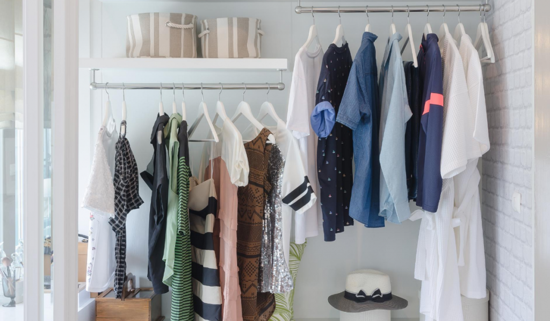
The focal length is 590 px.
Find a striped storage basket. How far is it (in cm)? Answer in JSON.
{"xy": [161, 35], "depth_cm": 239.5}
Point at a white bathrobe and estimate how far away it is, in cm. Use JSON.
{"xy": [471, 180], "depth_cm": 229.5}
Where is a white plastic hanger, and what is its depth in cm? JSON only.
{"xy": [410, 40], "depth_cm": 230.2}
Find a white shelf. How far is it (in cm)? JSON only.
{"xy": [182, 63], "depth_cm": 234.6}
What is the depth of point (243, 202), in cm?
229.4
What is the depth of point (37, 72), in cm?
164.9
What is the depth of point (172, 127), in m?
2.237
